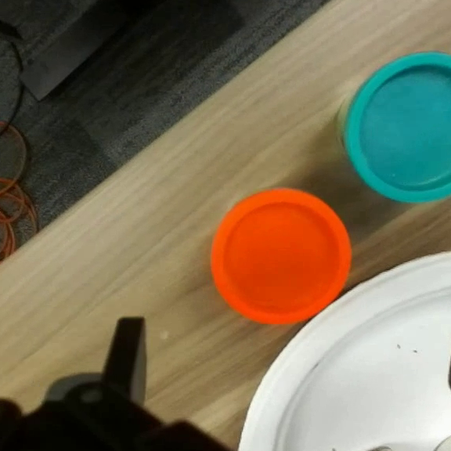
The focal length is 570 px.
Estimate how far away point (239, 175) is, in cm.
25.8
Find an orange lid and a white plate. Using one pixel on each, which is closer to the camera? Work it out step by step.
Orange lid: at (282, 242), depth ~ 21.3 cm
White plate: at (355, 395), depth ~ 28.1 cm
Comparison: 21.3 < 28.1
Closer to the camera: orange lid
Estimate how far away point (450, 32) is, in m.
0.24
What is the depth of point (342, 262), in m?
0.21
